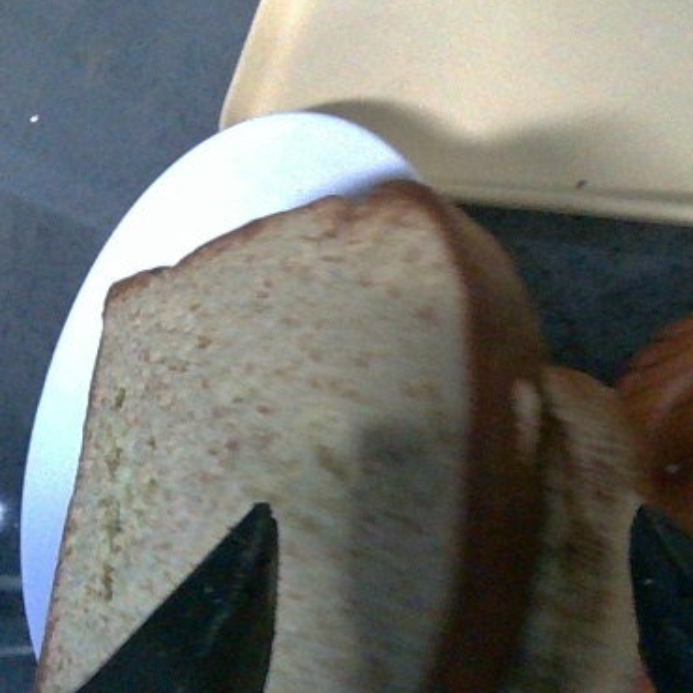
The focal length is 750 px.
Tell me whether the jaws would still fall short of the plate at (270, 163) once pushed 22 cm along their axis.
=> nope
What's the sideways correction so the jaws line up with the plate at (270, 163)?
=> About 1.8 in to the left, I think.
